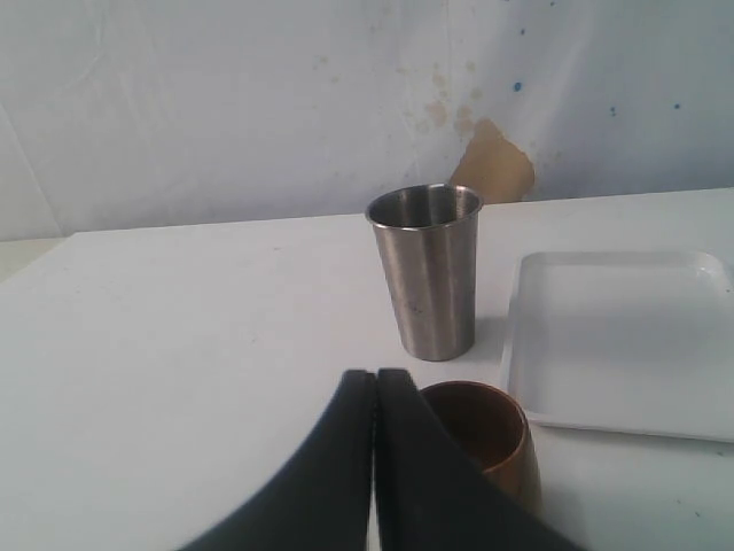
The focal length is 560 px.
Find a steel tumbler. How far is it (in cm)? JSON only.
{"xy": [427, 270], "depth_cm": 38.2}
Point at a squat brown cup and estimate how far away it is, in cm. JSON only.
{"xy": [487, 428], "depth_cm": 29.1}
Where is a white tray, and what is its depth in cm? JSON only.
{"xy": [625, 346], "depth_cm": 41.8}
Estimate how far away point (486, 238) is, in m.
0.623
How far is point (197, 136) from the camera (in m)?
0.777
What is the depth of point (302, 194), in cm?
80.3
